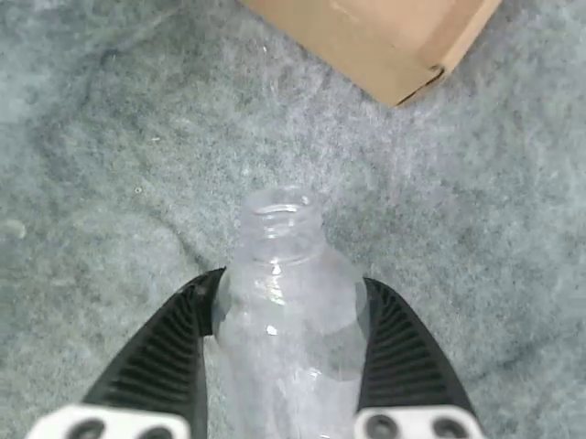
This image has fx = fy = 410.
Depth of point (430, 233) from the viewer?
Roughly 19.5 cm.

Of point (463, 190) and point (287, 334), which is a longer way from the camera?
Point (463, 190).

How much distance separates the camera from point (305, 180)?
Roughly 18.8 cm.

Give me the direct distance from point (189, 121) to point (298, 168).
Roughly 5.2 cm.

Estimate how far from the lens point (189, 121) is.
Roughly 18.3 cm.

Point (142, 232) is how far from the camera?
Roughly 18.3 cm.

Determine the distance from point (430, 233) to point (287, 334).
Roughly 10.6 cm.

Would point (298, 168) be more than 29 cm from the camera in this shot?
No.

